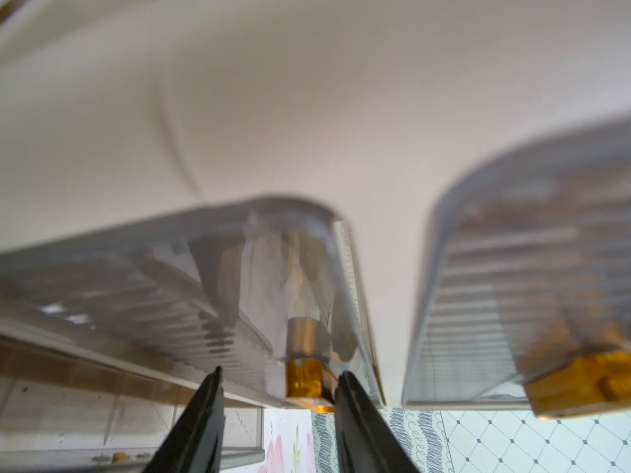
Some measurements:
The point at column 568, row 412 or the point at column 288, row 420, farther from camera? Comparing how far the point at column 568, row 412 and the point at column 288, row 420 are from the camera, the farther is the point at column 288, row 420.
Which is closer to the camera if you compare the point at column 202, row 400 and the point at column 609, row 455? Of the point at column 202, row 400 and the point at column 609, row 455, nearest the camera position is the point at column 202, row 400.
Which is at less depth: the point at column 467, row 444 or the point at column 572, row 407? Between the point at column 572, row 407 and the point at column 467, row 444, the nearer to the camera turns out to be the point at column 572, row 407.
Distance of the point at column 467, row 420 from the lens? In this image, the depth of the point at column 467, row 420 is roughly 61.5 centimeters.
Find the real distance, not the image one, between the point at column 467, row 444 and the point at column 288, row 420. From the point at column 467, row 444 to the point at column 288, row 420 it is 37.6 centimeters.
